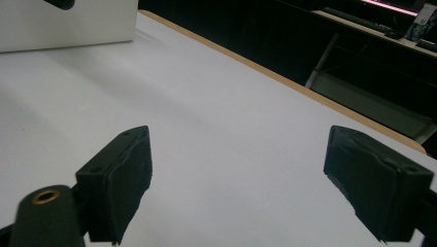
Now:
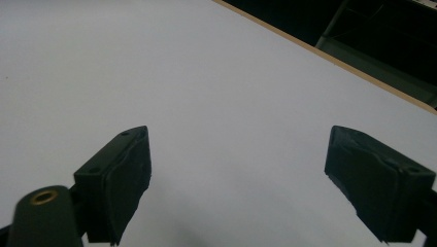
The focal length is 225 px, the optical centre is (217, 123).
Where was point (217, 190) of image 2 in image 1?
[211, 234]
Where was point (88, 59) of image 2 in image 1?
[95, 107]
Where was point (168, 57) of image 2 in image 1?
[168, 103]
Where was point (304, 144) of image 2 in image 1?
[292, 185]
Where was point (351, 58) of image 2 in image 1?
[344, 90]
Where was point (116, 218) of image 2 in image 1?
on the gripper
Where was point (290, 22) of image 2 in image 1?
[283, 57]
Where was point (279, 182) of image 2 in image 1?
[268, 224]
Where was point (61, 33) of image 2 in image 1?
[73, 83]
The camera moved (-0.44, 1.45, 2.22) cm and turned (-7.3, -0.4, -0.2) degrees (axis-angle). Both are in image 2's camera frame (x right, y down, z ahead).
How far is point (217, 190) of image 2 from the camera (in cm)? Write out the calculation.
Match in image 1: (211, 234)
Lens distortion: small
With the camera's turn undone = (211, 234) rotated by (7.3, 0.4, 0.2) degrees = (213, 200)
Shift in y = 200 − 190 = 10 px
Pixels from centre = 200 − 123 = 77 px
Depth = (focal length × move down − pixels from centre × move ahead) / shift = (225 × 1.45 − 77 × 2.22) / 10 = (326.25 − 170.94) / 10 = 155.31 / 10 = 15.5 cm
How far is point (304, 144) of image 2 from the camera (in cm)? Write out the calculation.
Match in image 1: (292, 185)
Lens distortion: small
With the camera's turn undone = (292, 185) rotated by (7.3, 0.4, 0.2) degrees = (292, 155)
Shift in x = 292 − 304 = -12 px
Pixels from centre = 292 − 217 = 75 px
Depth = (focal length × move right − pixels from centre × move ahead) / shift = (225 × (-0.44) − 75 × 2.22) / (-12) = (-99 − 166.5) / (-12) = -265.5 / (-12) = 22.1 cm
